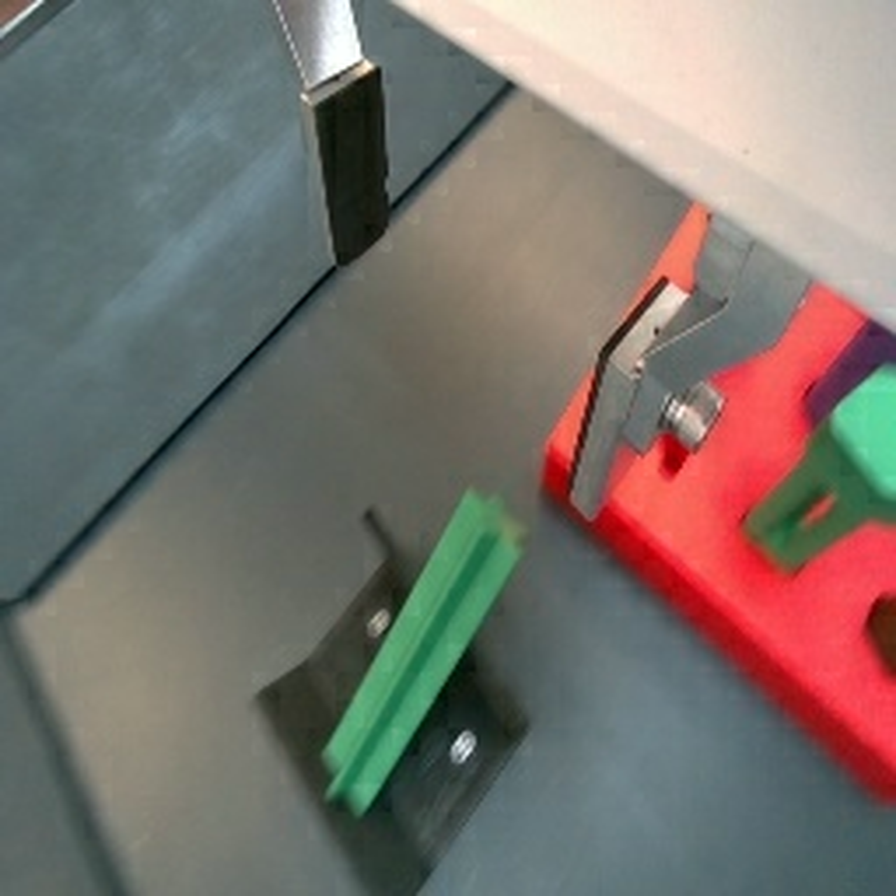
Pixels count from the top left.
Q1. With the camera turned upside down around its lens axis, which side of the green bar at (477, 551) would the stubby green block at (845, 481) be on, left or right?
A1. left

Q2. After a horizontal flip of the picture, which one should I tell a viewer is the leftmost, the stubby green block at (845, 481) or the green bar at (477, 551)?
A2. the stubby green block

